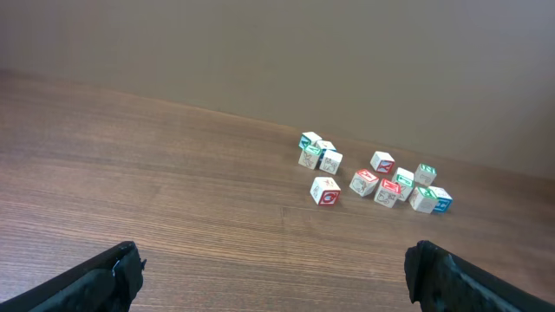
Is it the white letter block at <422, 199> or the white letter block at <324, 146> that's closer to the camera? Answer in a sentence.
Checking the white letter block at <422, 199> against the white letter block at <324, 146>, the one with less depth is the white letter block at <422, 199>.
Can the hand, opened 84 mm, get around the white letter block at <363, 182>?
Yes
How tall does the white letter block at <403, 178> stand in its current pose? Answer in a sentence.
The white letter block at <403, 178> rises 30 mm from the tabletop.
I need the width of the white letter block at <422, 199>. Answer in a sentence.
The physical width of the white letter block at <422, 199> comes out to 41 mm.
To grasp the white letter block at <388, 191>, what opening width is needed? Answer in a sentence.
Measured across, the white letter block at <388, 191> comes to 32 mm.
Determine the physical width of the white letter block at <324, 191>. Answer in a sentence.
From the image, the width of the white letter block at <324, 191> is estimated at 42 mm.
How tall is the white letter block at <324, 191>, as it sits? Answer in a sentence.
In this pose, the height of the white letter block at <324, 191> is 30 mm.
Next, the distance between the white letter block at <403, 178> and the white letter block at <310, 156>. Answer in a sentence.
The white letter block at <403, 178> and the white letter block at <310, 156> are 170 mm apart.
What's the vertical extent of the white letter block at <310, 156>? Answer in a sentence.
As it sits, the white letter block at <310, 156> is 31 mm tall.
